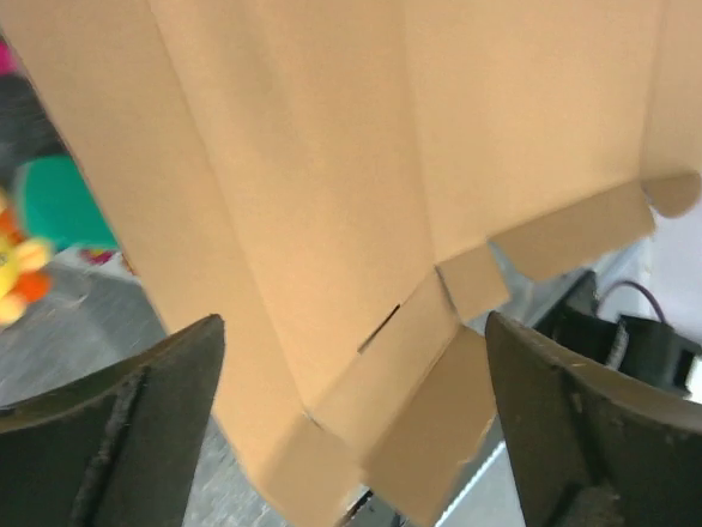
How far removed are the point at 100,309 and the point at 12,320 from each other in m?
0.040

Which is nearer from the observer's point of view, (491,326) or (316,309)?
(491,326)

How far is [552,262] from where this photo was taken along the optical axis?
1.390 ft

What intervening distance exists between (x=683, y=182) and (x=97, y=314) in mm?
473

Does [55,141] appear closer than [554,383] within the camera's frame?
No

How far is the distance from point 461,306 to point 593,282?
29.6 centimetres

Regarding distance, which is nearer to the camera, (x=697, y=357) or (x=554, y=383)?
(x=554, y=383)

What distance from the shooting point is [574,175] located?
0.431 metres

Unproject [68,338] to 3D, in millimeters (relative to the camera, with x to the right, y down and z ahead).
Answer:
(-147, 39, 246)

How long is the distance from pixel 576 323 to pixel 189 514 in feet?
1.502

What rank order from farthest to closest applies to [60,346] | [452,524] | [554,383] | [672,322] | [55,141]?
[672,322] > [452,524] > [60,346] > [55,141] > [554,383]

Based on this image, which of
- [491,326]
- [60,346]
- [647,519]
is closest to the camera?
[647,519]

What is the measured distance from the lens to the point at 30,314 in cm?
23.2

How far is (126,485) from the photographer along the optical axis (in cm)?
8.8

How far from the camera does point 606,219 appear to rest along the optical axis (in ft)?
1.408

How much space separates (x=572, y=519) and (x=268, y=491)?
227mm

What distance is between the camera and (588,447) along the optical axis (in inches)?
3.19

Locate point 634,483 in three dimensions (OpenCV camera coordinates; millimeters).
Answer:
(42, 32, 67)

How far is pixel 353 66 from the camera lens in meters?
0.303

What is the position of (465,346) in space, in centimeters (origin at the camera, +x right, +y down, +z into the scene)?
(10.7, 7.8, 43.7)

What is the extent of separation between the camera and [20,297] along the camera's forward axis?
0.219m

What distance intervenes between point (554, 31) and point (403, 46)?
5.03 inches

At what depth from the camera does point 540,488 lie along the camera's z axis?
10.3 cm
